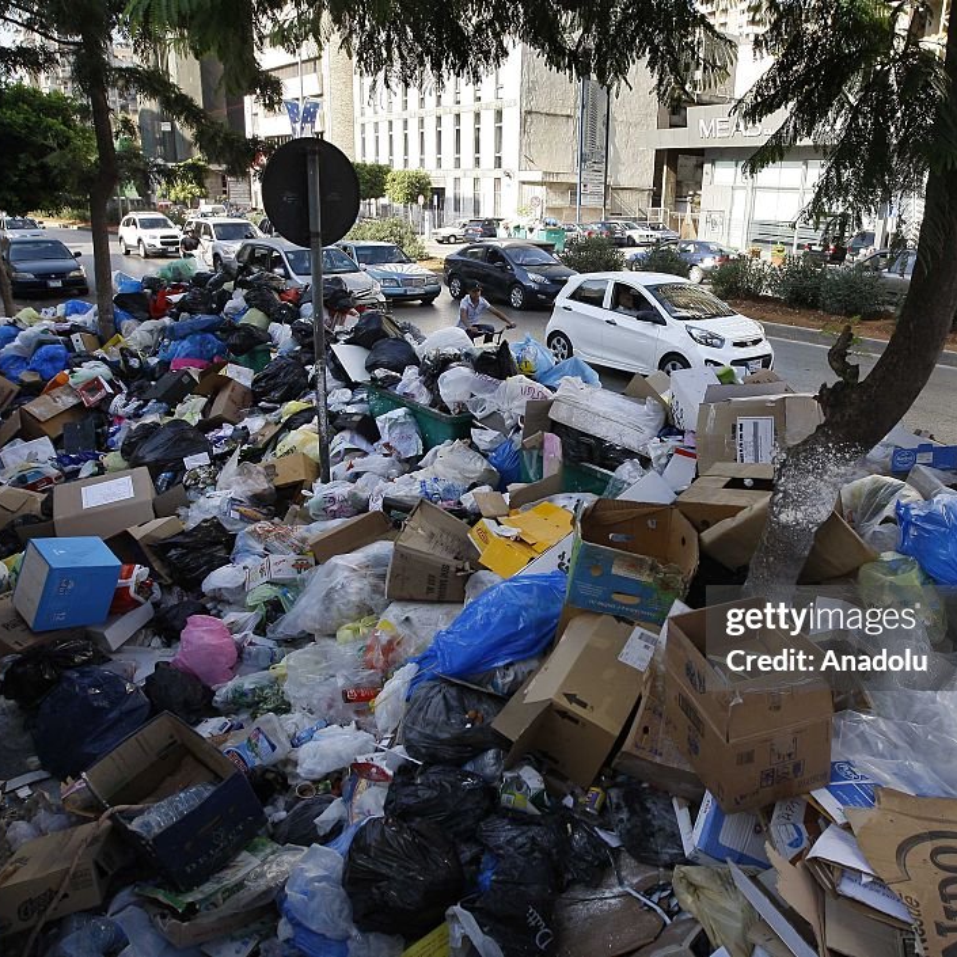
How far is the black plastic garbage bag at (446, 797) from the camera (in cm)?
283.2
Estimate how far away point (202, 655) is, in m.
4.062
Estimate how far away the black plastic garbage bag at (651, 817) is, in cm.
285.0
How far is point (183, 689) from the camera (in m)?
3.787
